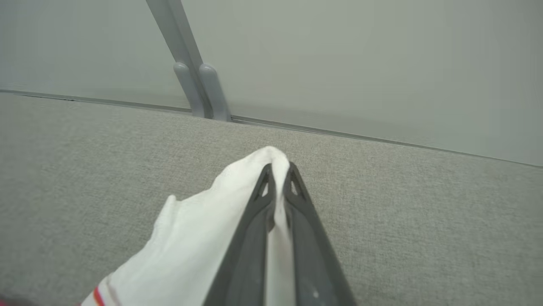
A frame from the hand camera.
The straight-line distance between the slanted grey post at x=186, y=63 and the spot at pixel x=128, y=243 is 42 centimetres.
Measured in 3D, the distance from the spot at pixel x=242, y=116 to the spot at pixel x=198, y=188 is 40 centimetres.
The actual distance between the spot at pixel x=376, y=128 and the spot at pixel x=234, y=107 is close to 34 centimetres.
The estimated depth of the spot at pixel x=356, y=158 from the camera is 19 centimetres.
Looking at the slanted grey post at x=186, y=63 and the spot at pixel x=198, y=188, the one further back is the slanted grey post at x=186, y=63.
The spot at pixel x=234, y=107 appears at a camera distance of 55 centimetres.
